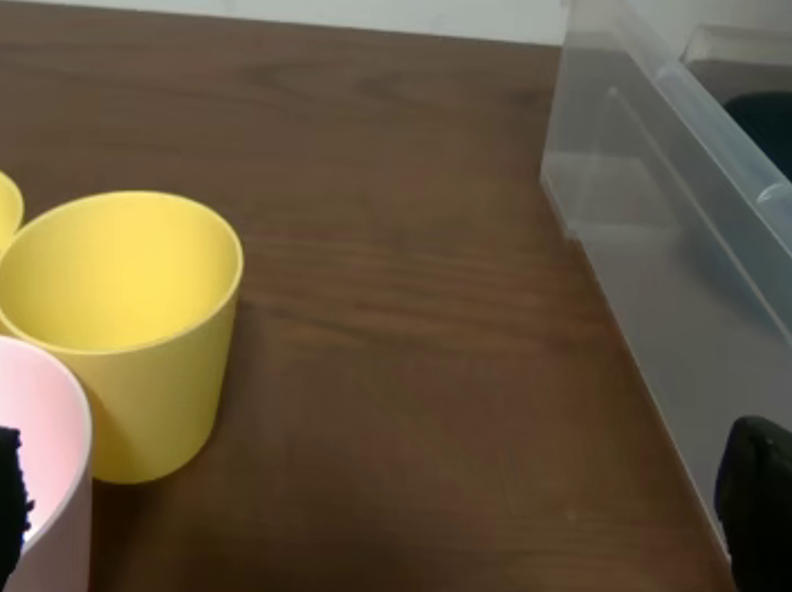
Would the yellow cup seen at 120,270 remain out ahead of the end effector after it moves 14 in forward? (yes/no)
Answer: No
I'm aiming for the yellow cup seen at 120,270: left or right from here?
Answer: left
